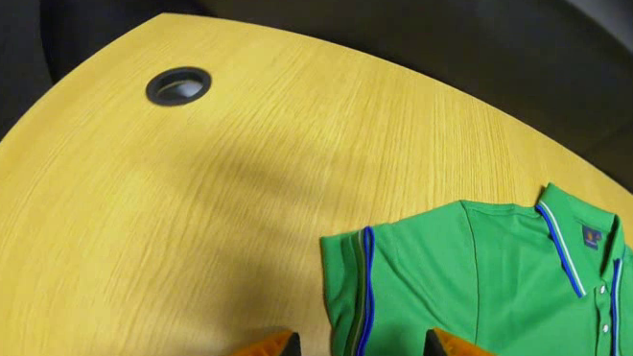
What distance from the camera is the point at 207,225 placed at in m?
0.150

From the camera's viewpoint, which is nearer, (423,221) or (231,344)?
(231,344)

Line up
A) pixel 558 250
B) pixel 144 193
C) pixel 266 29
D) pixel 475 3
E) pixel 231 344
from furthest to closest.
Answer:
1. pixel 266 29
2. pixel 475 3
3. pixel 558 250
4. pixel 144 193
5. pixel 231 344

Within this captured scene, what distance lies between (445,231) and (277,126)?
132mm

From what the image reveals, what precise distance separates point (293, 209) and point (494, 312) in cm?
13.7

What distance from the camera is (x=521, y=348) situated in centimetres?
13.0

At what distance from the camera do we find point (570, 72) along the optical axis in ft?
0.733

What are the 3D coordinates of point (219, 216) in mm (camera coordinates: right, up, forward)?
(-51, -21, 154)

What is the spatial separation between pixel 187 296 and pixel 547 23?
0.367 m

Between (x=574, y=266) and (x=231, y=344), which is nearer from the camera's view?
(x=231, y=344)

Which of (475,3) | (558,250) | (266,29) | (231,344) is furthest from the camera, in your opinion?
(266,29)

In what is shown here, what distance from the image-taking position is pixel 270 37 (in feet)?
0.889

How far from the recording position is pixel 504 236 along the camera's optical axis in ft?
0.572

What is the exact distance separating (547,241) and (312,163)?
188 millimetres

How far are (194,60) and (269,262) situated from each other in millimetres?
202

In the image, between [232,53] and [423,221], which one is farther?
[232,53]

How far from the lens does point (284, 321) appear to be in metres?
0.127

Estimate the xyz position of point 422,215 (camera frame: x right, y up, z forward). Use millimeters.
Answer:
(64, -25, 175)

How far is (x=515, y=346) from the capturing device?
5.15 inches

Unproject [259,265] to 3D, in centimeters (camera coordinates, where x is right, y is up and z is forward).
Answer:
(-2.9, -4.7, 14.2)

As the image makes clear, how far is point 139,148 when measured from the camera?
171 millimetres

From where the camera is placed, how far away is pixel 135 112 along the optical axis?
0.188 m

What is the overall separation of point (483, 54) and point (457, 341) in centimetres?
29.4
